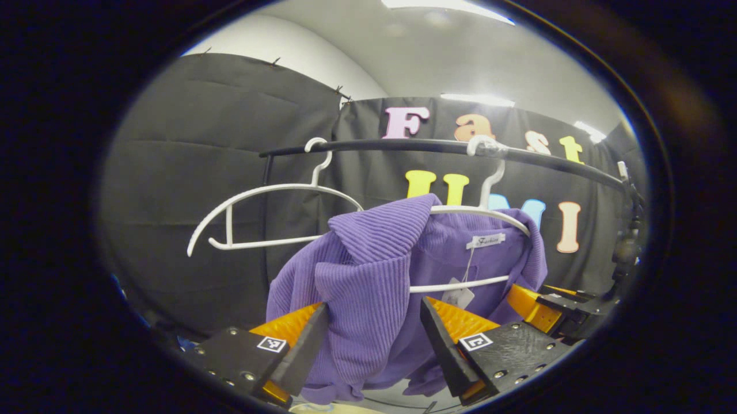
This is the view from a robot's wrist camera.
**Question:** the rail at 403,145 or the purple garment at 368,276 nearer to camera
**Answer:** purple garment

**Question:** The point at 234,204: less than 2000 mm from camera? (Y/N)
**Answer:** Y

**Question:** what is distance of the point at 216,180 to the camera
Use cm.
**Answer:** 66.6

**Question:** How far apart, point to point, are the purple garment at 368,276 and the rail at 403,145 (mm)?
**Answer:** 197

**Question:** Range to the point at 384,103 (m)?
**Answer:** 1.153

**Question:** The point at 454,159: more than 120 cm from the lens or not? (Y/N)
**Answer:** N

